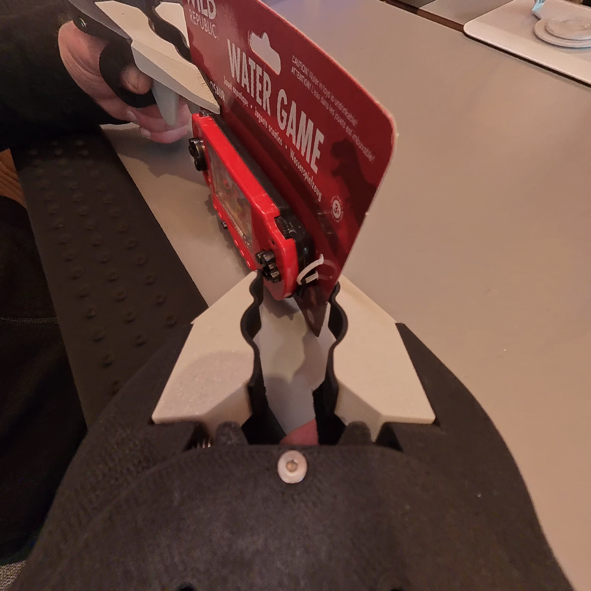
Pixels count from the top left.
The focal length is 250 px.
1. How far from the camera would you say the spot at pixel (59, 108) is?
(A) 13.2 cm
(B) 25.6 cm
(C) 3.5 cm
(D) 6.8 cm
(B)
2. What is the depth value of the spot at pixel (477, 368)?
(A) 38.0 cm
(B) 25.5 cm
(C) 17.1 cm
(C)
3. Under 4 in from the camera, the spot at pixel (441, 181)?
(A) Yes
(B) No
(B)
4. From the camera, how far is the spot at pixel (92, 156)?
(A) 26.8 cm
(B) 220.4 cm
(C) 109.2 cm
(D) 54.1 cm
(A)
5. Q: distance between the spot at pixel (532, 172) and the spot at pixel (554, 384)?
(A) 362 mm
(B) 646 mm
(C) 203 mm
(C)
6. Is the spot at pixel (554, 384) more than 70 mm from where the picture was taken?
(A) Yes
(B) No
(A)
